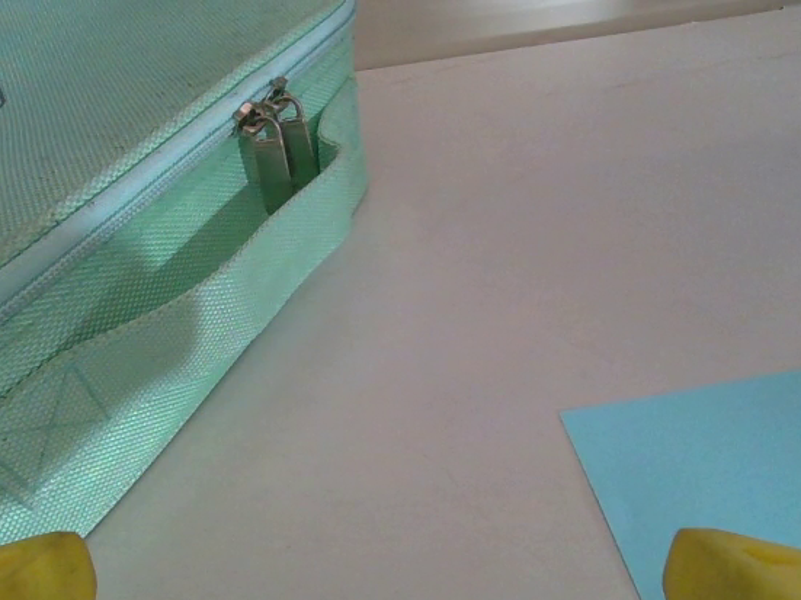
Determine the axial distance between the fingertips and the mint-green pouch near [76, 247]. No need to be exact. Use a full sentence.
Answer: Depth-wise, along the approach, the mint-green pouch near [76, 247] lies in front of the fingers by 0.06 meters.
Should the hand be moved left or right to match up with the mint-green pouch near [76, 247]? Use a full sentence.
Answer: The mint-green pouch near [76, 247] is positioned to the gripper's left.
